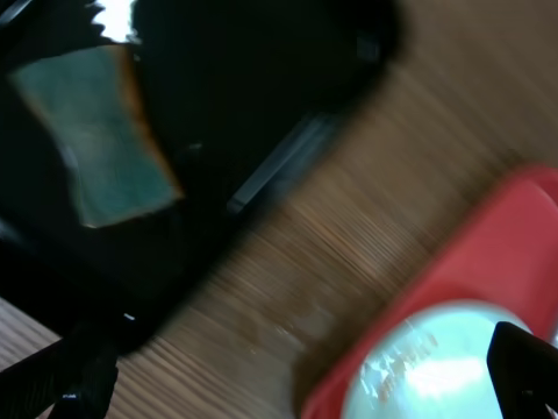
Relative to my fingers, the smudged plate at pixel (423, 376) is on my right.
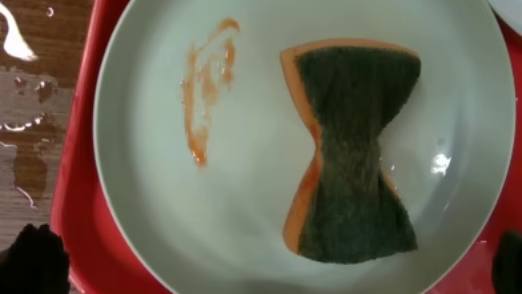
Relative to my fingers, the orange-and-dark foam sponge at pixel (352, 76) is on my right.
